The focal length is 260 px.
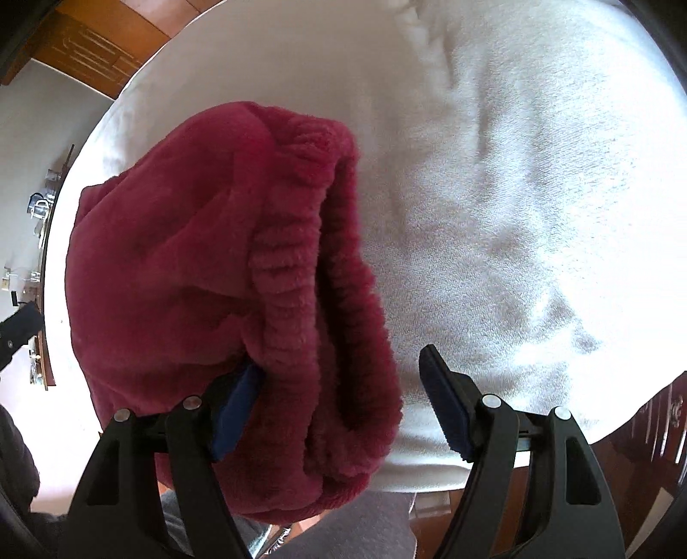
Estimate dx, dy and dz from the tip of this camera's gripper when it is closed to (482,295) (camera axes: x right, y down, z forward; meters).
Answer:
(0.091, -0.028, 0.024)

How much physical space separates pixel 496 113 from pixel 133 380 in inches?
10.87

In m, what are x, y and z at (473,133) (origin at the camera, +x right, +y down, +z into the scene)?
(0.086, -0.095, 0.135)

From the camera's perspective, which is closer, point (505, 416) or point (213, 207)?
point (505, 416)

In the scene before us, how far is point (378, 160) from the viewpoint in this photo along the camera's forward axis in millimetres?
159

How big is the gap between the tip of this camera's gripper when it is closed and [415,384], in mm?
78

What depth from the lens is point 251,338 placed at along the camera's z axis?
0.093m

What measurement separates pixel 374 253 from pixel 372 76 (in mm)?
127

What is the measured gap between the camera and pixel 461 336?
16.1 cm

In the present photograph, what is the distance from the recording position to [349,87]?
0.149 m

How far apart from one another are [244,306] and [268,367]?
1.00 inches

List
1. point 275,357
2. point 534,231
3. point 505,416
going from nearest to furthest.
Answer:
point 505,416 → point 275,357 → point 534,231

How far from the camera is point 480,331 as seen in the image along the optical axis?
0.157 meters

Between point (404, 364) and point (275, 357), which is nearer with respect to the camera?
point (275, 357)

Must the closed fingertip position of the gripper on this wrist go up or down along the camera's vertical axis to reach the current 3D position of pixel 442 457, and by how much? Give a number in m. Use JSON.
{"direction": "down", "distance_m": 0.111}

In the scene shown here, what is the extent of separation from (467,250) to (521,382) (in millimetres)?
110

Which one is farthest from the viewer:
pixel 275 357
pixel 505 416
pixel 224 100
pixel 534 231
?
pixel 224 100

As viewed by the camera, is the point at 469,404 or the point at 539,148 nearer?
the point at 469,404

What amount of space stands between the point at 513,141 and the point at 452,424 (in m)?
0.164

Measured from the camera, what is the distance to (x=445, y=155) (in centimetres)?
14.5

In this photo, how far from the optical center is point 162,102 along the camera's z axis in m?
0.222

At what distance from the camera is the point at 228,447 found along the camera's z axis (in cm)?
6.7

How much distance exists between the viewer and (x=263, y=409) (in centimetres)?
9.3

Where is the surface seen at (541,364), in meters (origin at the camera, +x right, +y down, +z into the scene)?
(0.150, 0.062, 0.147)

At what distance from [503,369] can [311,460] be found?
144 mm

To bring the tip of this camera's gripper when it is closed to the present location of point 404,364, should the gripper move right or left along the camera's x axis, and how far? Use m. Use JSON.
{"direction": "right", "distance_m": 0.043}

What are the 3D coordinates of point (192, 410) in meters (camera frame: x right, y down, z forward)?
(-0.047, 0.041, 0.067)
